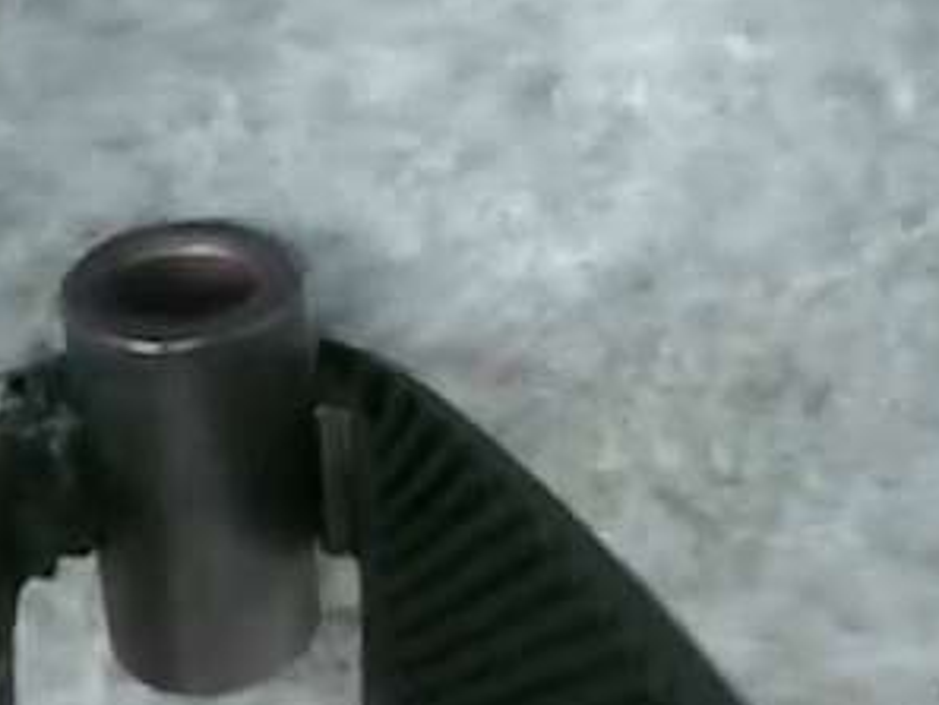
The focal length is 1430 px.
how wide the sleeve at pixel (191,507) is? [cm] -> 1.7 centimetres
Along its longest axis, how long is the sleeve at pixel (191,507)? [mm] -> 39 millimetres
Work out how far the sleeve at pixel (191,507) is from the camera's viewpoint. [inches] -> 4.2 inches
